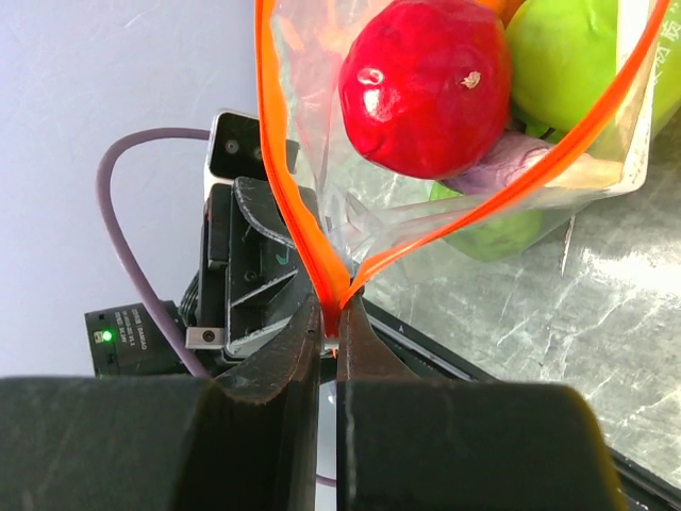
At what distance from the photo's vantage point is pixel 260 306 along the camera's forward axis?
20.5 centimetres

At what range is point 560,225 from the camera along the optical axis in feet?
0.945

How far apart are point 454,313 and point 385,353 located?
1.012 feet

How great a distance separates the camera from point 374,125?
0.158 m

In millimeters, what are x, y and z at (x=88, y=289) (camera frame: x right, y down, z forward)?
(-380, 52, 606)

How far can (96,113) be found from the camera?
55.5cm

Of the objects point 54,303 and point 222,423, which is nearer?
point 222,423

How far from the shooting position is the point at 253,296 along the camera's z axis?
7.81 inches

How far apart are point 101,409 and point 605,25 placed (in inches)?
7.62

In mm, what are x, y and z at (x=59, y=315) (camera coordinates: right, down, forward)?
(-416, 89, 594)

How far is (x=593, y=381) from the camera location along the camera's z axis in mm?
288

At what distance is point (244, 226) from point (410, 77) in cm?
12.4

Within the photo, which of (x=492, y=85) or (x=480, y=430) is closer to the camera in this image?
(x=480, y=430)

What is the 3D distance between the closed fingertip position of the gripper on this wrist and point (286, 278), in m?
0.044

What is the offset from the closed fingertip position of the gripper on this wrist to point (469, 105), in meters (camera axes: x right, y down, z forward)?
(0.050, -0.073, 0.004)

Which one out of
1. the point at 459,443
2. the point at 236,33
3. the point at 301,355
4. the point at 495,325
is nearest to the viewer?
the point at 459,443

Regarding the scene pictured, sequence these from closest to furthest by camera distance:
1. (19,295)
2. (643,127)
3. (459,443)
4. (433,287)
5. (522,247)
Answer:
(459,443) → (643,127) → (522,247) → (433,287) → (19,295)

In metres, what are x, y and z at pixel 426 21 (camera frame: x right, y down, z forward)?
(0.028, -0.083, 0.148)

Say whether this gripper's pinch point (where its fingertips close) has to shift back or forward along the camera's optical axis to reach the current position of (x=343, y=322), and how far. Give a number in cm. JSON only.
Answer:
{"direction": "back", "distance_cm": 3.1}

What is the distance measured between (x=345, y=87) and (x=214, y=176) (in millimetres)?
130

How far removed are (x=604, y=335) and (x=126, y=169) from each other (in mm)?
608

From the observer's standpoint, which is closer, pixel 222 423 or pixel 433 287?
pixel 222 423

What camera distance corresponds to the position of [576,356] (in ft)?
0.971

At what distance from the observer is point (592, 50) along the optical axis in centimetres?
15.8

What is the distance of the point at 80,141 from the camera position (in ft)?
1.816

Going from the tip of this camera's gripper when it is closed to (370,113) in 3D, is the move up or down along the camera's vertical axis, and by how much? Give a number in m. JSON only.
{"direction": "up", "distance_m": 0.071}

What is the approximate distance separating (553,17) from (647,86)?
47 mm
